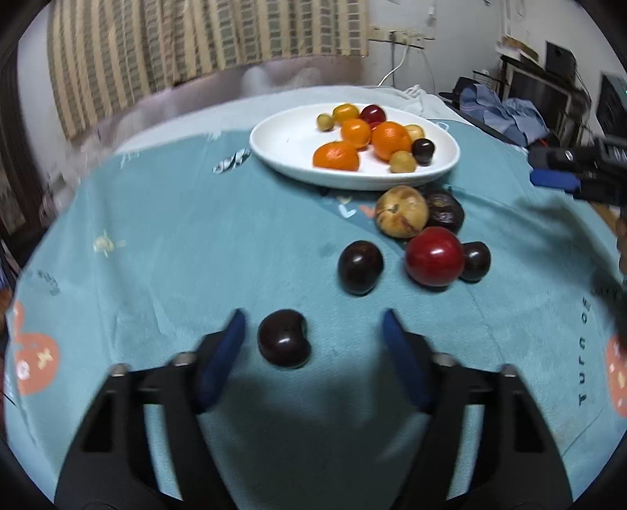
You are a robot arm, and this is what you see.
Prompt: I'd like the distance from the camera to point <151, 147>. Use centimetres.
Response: 38.8

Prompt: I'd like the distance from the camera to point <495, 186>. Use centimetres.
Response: 21.8

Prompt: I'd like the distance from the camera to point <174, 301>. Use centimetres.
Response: 14.8

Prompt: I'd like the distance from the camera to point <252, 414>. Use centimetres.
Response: 10.0

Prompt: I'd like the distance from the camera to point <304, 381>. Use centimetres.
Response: 11.4

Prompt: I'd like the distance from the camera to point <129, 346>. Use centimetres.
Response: 11.3

